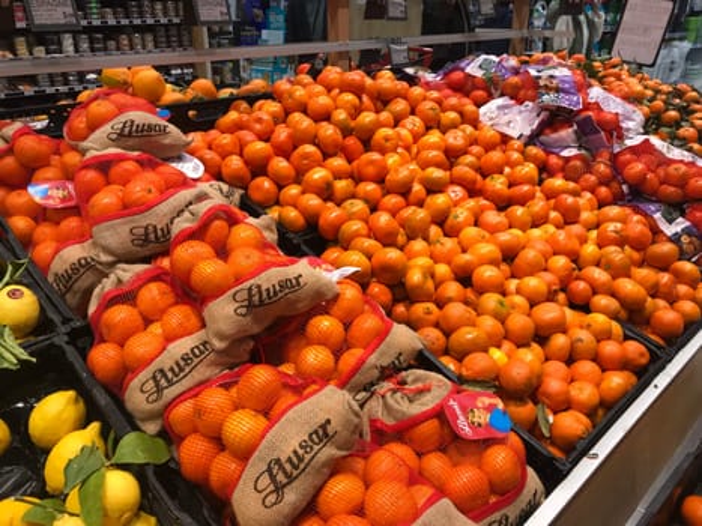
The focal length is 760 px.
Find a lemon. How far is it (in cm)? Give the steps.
Location: (69, 453)
Opposite edges: (45, 481), (98, 421)
Size in the image = sqrt((98 - 45)^2 + (481 - 421)^2) = 80 px
Actual size: about 10.0 cm
Depth = focal length * actual size / size in the image = 760 * 10.0 / 80 = 95.0 cm
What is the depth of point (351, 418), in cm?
89.7
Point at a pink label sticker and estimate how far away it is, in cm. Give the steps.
Location: (477, 415)
Opposite edges: (444, 405), (510, 426)
Size in the image = sqrt((510 - 444)^2 + (426 - 405)^2) = 69 px
Actual size: about 9.0 cm
Depth = focal length * actual size / size in the image = 760 * 9.0 / 69 = 99.1 cm
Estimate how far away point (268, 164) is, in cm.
143.7
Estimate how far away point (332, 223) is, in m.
1.34
